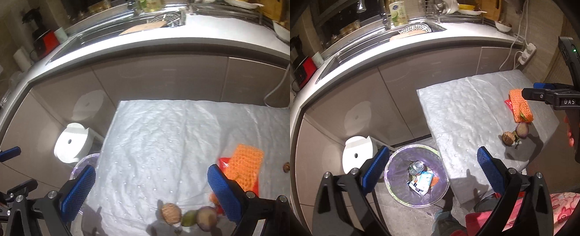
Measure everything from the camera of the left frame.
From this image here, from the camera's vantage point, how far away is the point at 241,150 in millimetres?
211

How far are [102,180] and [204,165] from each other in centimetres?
23.0

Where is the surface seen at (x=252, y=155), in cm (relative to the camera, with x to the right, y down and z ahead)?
(20.6, 6.8, 19.3)

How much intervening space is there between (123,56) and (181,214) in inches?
17.17

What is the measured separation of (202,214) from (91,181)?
202 mm

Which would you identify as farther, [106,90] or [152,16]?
[152,16]

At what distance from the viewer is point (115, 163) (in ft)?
0.995

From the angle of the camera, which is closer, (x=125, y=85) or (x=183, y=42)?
(x=183, y=42)

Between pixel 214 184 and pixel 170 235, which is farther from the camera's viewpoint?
pixel 170 235

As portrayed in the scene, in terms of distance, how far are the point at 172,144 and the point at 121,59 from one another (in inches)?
11.60

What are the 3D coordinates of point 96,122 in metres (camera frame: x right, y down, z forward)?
(-0.290, 0.022, 0.787)

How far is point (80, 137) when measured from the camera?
765 mm

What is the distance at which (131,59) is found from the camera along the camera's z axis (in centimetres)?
38.8

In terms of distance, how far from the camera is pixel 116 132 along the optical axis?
357 millimetres

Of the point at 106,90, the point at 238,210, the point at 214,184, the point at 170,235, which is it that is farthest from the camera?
the point at 106,90

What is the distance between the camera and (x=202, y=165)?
24.9cm

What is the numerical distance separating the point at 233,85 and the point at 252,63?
10.2 cm

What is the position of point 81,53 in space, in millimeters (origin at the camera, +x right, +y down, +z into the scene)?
(-225, -232, 411)

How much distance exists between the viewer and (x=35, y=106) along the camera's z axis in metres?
0.641

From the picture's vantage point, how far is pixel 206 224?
6.30 inches

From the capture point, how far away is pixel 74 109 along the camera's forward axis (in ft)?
2.347

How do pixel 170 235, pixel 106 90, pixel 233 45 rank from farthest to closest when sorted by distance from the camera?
pixel 106 90 → pixel 233 45 → pixel 170 235

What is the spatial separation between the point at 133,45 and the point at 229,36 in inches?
10.49
